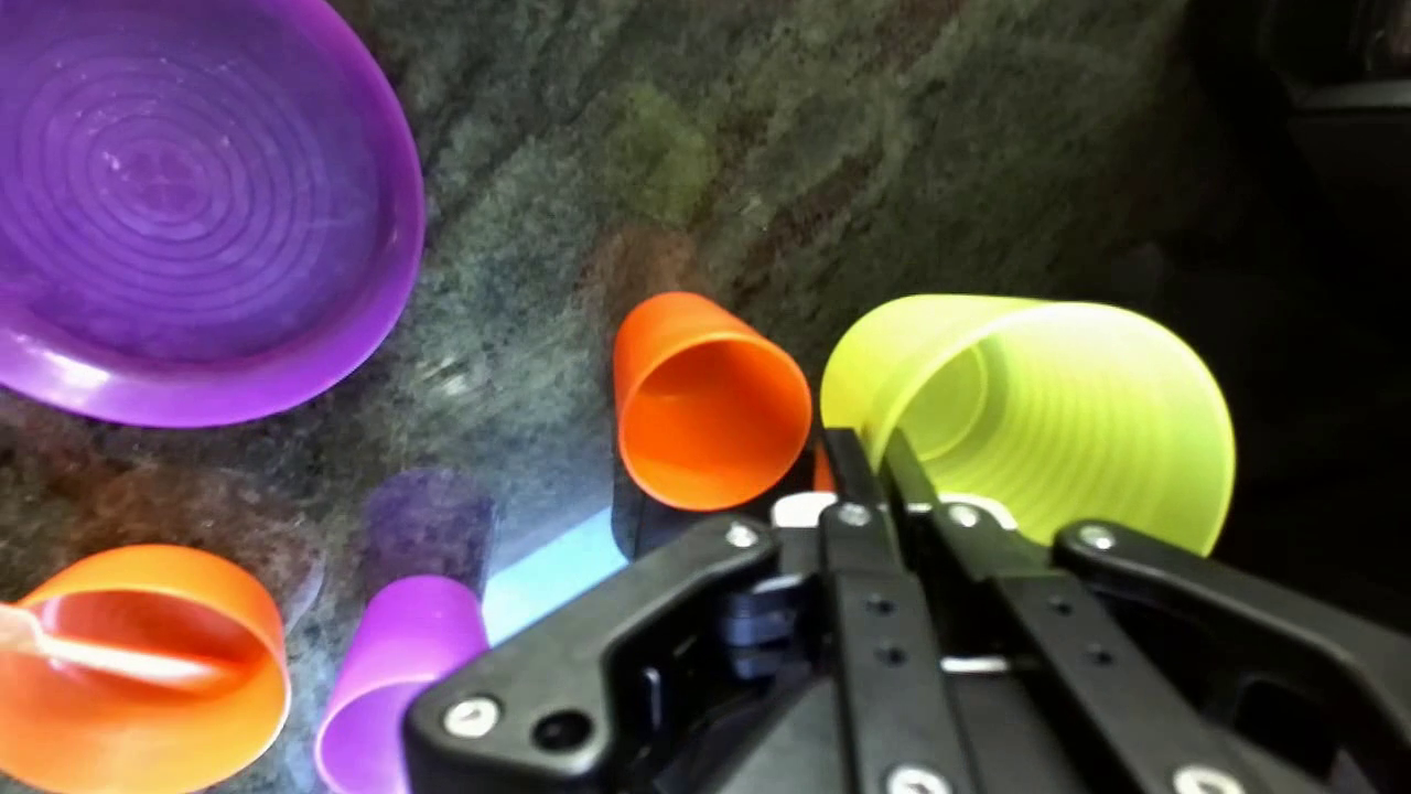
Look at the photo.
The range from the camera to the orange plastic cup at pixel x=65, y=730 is 14 inches.
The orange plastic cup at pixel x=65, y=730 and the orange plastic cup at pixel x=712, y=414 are 13 inches apart.
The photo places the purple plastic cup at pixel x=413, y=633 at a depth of 14 inches.
